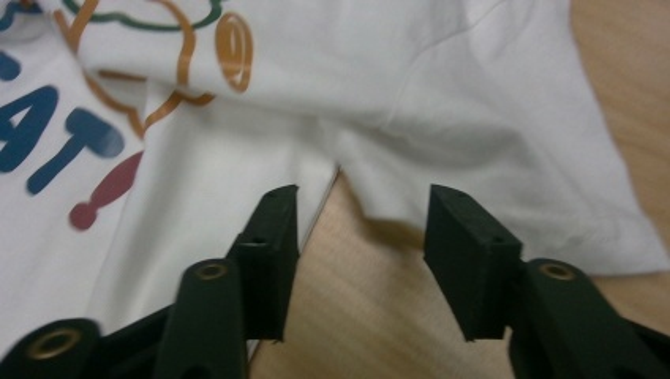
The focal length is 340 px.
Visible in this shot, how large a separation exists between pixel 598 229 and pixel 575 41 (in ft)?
0.322

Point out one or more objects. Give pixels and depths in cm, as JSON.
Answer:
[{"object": "sleeve", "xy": [506, 149], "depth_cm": 11.4}]

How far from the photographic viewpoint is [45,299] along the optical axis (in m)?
0.116

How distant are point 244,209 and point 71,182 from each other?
7.4cm

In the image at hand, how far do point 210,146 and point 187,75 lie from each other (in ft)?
0.087

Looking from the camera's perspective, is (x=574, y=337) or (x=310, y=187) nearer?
(x=574, y=337)

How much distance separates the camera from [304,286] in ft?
0.389

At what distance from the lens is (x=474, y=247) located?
0.225 feet

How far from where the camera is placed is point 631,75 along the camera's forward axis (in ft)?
0.497

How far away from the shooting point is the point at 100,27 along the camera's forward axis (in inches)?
4.91

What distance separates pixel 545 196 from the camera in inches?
4.08

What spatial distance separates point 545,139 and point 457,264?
0.094 m

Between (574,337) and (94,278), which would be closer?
(574,337)

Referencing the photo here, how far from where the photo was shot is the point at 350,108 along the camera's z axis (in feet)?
0.412

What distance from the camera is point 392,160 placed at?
12.3 centimetres

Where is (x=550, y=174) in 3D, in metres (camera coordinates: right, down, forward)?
(0.067, -0.005, 0.106)

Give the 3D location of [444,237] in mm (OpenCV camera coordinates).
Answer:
(26, 12, 82)
